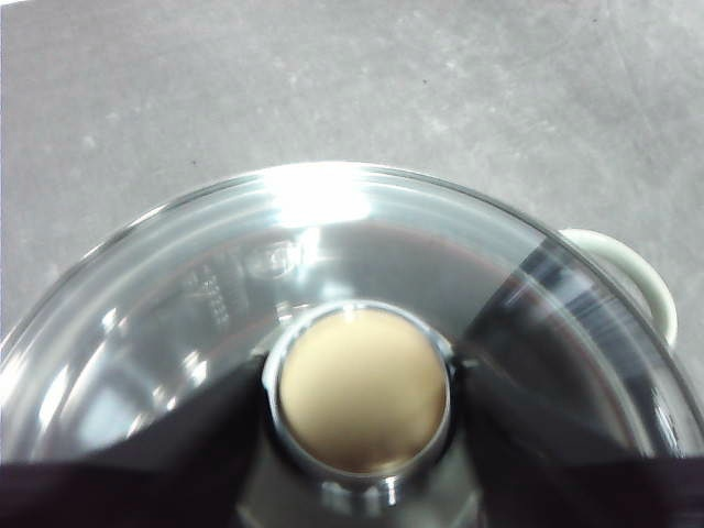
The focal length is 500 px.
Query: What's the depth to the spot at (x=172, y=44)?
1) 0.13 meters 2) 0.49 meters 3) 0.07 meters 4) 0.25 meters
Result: 2) 0.49 meters
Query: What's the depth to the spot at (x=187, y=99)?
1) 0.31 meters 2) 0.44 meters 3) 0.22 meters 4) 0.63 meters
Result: 2) 0.44 meters
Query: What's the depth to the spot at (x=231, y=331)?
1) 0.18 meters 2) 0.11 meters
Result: 1) 0.18 meters
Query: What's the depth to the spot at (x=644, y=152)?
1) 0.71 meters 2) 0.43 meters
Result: 2) 0.43 meters
